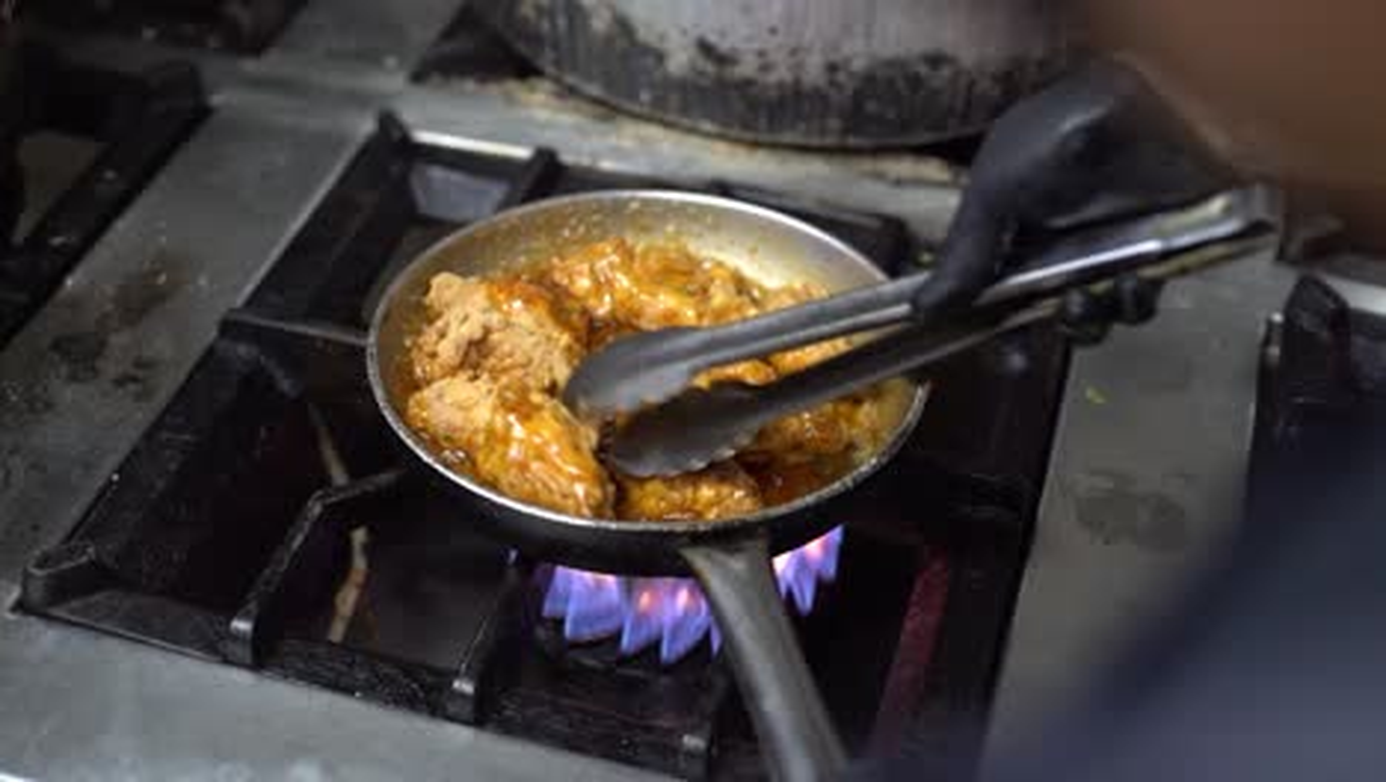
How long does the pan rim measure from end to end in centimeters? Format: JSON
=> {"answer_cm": 22.4}
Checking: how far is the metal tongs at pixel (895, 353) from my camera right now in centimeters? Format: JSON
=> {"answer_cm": 99.9}
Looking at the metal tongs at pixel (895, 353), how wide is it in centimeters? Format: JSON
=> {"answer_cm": 3.7}
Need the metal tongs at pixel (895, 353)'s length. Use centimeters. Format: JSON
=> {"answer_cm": 29.4}
